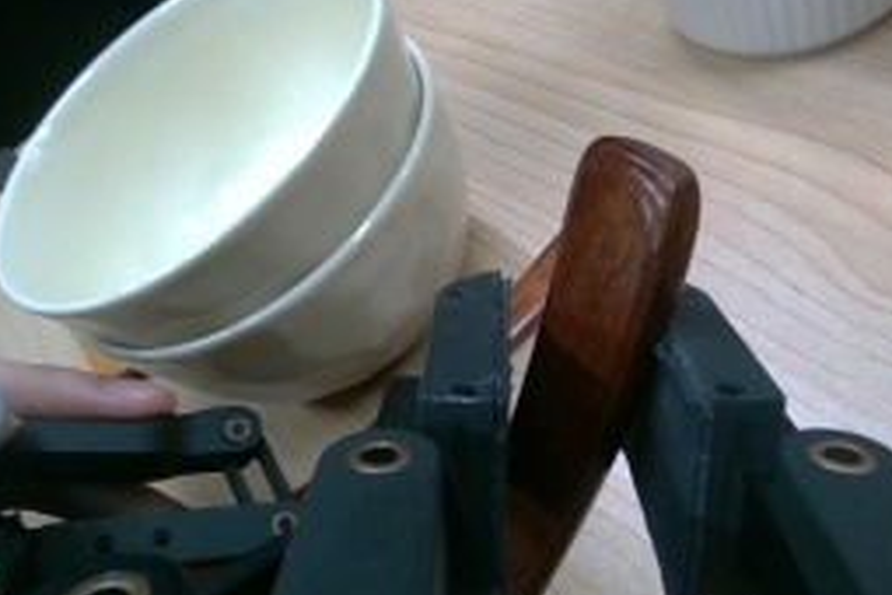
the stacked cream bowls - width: 104 mm
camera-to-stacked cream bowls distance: 246 mm
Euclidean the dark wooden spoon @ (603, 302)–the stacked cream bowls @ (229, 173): 192 mm
